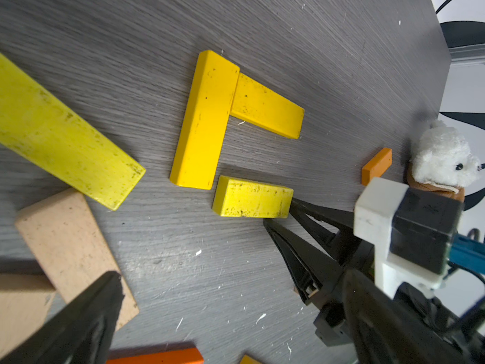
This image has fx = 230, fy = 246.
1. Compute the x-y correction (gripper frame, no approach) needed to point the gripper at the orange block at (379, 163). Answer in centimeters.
Right 25.2 cm / down 9.4 cm
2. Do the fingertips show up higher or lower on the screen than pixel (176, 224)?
Lower
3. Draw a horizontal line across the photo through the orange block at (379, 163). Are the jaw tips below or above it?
Below
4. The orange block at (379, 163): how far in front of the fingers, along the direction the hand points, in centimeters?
26.8 cm
